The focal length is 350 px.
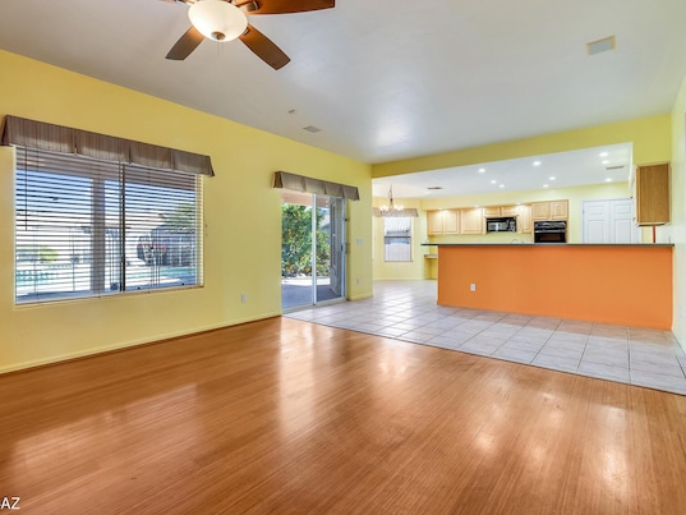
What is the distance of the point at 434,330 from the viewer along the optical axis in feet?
14.9

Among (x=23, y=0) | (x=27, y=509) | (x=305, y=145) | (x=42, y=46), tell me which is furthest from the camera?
(x=305, y=145)

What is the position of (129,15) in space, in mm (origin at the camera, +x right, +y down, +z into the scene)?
(-1534, -1729, 2349)

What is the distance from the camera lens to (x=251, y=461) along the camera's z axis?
175 centimetres

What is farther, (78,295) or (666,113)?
(666,113)

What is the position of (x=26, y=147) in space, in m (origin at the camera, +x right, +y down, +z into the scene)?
(-2.81, -0.97, 2.84)

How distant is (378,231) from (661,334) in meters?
6.89

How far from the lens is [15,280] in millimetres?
2852

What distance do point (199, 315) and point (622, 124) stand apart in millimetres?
6076

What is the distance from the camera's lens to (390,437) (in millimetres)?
2024

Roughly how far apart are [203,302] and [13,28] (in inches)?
120

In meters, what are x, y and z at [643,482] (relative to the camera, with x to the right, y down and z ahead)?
(1.38, 1.04, 1.72)

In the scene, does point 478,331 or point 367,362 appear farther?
point 478,331

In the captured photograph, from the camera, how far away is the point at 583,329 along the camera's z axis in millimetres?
4758

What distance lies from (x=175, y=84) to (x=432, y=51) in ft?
8.28

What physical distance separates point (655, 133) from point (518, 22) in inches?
134

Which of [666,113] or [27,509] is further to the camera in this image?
[666,113]

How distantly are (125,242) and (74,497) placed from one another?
107 inches

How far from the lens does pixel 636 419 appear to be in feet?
7.63

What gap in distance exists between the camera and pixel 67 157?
3119 mm

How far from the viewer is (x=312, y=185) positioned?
224 inches

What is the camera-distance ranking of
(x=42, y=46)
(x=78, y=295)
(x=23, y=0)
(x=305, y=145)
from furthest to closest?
(x=305, y=145), (x=78, y=295), (x=42, y=46), (x=23, y=0)

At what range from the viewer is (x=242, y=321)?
15.5ft
